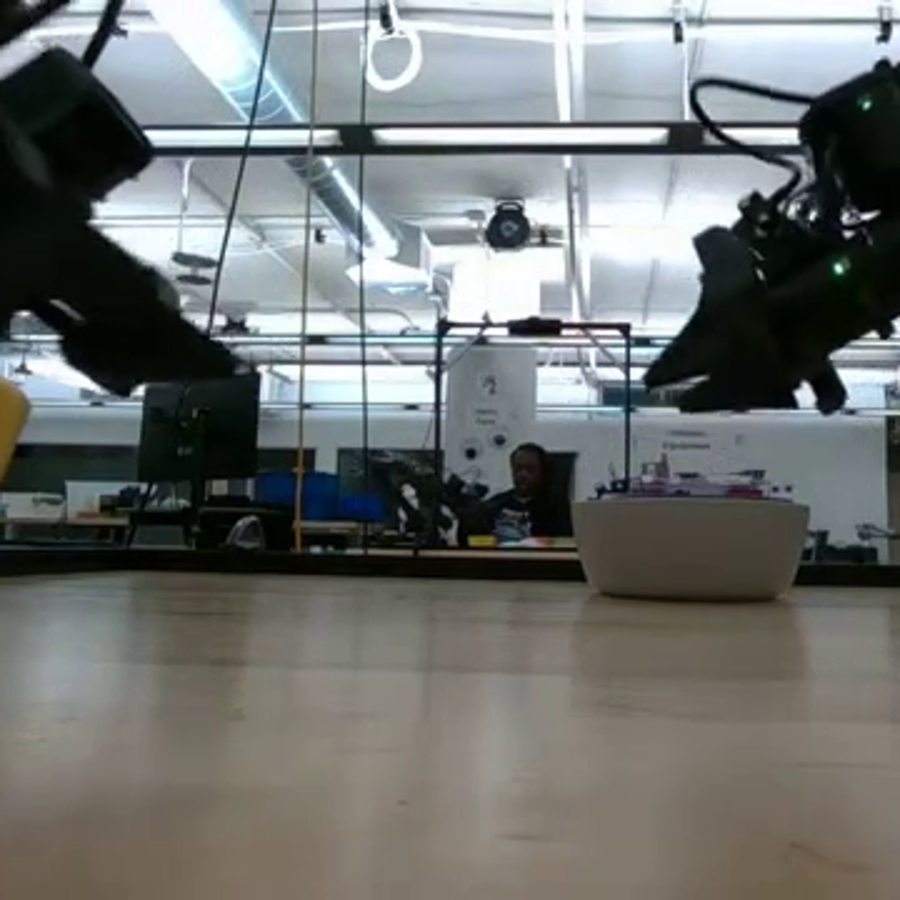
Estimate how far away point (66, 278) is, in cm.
27.8
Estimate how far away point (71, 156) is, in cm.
34.6
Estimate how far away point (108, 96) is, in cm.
34.3
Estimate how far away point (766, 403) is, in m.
0.538
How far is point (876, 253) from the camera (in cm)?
46.8
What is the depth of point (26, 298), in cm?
34.1
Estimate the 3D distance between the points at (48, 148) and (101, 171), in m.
0.026
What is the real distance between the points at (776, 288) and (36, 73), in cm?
37.8
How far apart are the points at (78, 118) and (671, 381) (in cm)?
32.9
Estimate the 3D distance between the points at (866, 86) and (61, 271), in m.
0.416
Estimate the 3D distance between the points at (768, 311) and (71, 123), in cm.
33.4
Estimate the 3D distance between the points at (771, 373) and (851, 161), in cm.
13.7
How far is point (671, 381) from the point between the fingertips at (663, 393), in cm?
3.7
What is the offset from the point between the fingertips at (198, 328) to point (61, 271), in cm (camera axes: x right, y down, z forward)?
-2.8, -1.3, -4.2
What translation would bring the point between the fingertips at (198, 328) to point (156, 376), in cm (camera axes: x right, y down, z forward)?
-3.6, 1.5, 3.9
